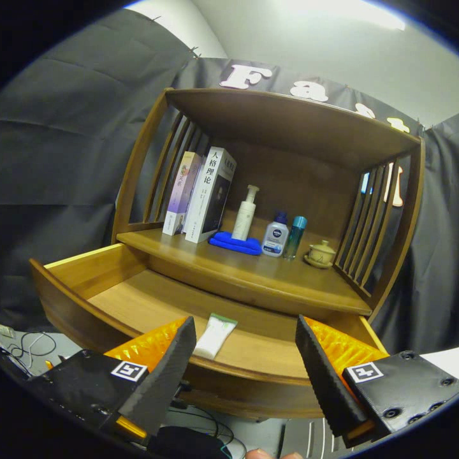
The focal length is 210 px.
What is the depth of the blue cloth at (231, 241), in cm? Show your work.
True size ≈ 12.7 cm
Edge pixels: (212, 237), (260, 248)
Size in the image = √((260 - 212)² + (248 - 237)²) = 49 px
Depth = focal length · true size / size in the image = 210 · 12.7 / 49 = 54.4 cm
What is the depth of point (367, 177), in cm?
55.2
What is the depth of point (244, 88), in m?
0.914
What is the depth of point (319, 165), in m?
0.626
